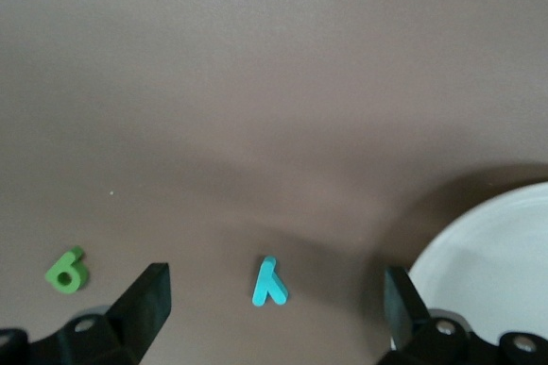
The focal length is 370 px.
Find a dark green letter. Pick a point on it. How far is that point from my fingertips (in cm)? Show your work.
Where the fingertips would meet: pixel (280, 274), depth ≈ 16.4 cm
Dark green letter: pixel (67, 271), depth ≈ 25.8 cm
Forward = object depth − fingertip depth = 25.8 − 16.4 = 9.4 cm
Right of the fingertips ≈ -15.8 cm
Down from the fingertips ≈ 3.3 cm
Total distance = √(forward² + right² + down²) = √(9.4² + (-15.8)² + 3.3²) = 18.7 cm
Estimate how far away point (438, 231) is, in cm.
23.3
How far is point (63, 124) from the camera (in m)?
0.25
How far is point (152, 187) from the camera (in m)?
0.25
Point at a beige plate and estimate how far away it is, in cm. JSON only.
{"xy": [529, 271], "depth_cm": 22.7}
